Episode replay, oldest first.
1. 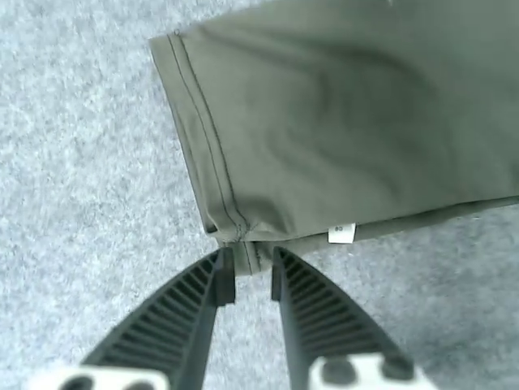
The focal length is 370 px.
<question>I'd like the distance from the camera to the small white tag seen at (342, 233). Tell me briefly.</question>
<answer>23.3 centimeters or so.</answer>
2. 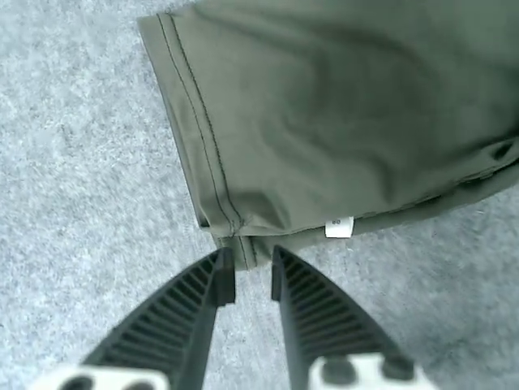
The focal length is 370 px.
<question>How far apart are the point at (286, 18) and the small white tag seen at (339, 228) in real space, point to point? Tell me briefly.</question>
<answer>Straight line: 13.0 centimeters.</answer>
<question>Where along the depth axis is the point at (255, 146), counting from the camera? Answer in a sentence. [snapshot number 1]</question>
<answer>That's 23.3 centimeters.</answer>
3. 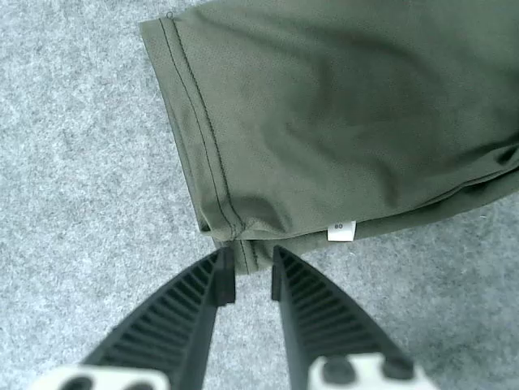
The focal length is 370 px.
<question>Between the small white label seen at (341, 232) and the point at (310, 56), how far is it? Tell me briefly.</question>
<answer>Roughly 10.7 centimeters in a straight line.</answer>
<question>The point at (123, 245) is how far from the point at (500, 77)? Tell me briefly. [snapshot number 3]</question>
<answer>Somewhere around 25.0 centimeters.</answer>
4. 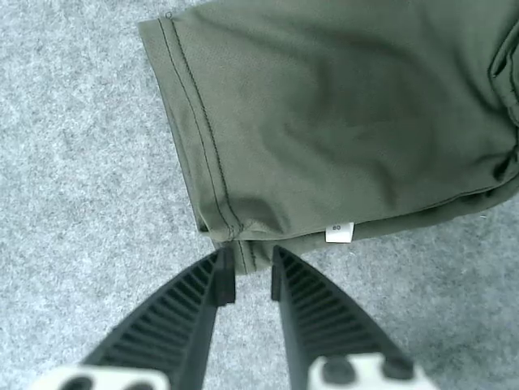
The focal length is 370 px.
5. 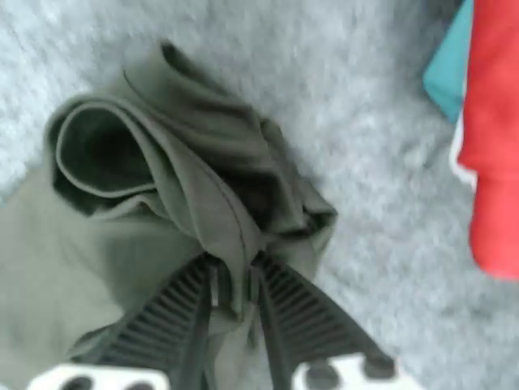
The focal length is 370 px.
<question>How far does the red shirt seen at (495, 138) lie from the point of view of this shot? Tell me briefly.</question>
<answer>9.1 centimeters.</answer>
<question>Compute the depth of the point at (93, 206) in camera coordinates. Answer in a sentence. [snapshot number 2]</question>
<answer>It's roughly 24.4 centimeters from the lens.</answer>
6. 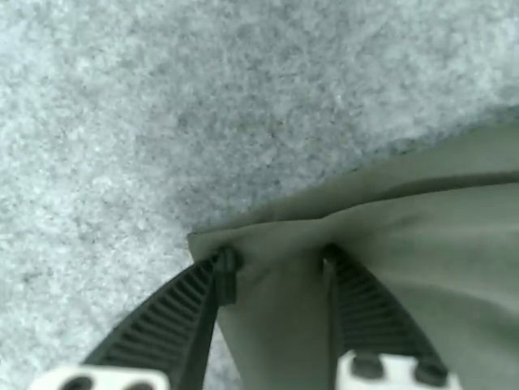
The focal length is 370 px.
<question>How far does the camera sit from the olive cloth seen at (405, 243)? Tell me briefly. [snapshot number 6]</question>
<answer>Estimated at 11.9 centimeters.</answer>
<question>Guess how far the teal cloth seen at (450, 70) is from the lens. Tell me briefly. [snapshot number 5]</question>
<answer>Somewhere near 14.1 centimeters.</answer>
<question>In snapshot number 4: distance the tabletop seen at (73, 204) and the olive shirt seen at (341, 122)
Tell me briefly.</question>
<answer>About 18.0 centimeters, straight-line.</answer>
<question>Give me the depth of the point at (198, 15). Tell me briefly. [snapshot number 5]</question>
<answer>Around 15.4 centimeters.</answer>
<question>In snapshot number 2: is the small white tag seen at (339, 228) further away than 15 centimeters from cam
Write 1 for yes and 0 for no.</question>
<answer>1</answer>
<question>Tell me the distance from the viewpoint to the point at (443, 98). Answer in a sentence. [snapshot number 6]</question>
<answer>I'd say 11.4 centimeters.</answer>
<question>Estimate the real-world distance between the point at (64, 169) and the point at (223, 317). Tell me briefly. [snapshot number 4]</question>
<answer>14.3 centimeters</answer>
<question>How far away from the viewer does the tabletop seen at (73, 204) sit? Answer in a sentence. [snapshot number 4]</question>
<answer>The camera is 24.4 centimeters from the tabletop seen at (73, 204).</answer>
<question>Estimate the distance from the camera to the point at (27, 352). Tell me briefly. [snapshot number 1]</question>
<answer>Maybe 27.1 centimeters.</answer>
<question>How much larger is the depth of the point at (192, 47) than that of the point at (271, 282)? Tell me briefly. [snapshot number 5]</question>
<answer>Just about 4.3 centimeters.</answer>
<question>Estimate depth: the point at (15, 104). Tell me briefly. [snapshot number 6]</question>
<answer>Approximately 11.5 centimeters.</answer>
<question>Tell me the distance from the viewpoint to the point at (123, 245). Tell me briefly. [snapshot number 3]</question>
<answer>Depth: 24.3 centimeters.</answer>
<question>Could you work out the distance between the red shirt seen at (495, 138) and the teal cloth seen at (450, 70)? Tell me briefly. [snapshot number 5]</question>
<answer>About 6.2 centimeters apart.</answer>
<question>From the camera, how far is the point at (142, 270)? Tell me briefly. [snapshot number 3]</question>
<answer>About 24.3 centimeters.</answer>
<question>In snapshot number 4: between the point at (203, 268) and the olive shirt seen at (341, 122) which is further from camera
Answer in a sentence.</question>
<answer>The olive shirt seen at (341, 122) is the more distant one.</answer>
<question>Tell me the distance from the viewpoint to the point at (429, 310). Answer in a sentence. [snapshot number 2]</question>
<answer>It's roughly 22.6 centimeters from the lens.</answer>
